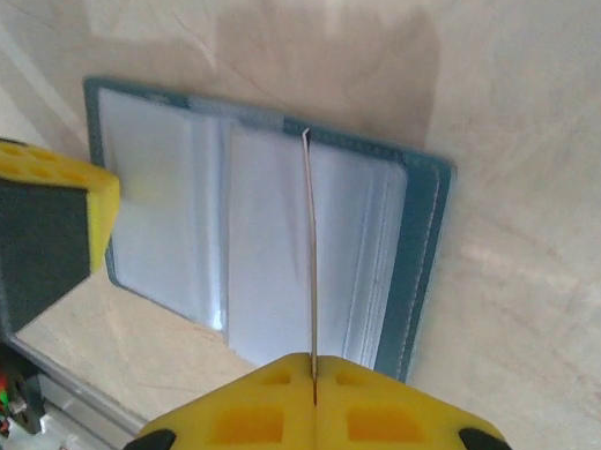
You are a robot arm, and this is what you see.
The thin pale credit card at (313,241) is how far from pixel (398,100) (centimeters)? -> 5.2 cm
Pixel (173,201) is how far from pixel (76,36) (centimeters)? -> 8.3 cm
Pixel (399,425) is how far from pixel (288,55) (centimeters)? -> 11.3 cm
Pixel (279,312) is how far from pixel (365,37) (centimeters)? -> 10.0 cm
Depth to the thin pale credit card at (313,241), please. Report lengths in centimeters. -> 15.0 cm
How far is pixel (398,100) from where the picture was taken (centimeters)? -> 13.1 cm
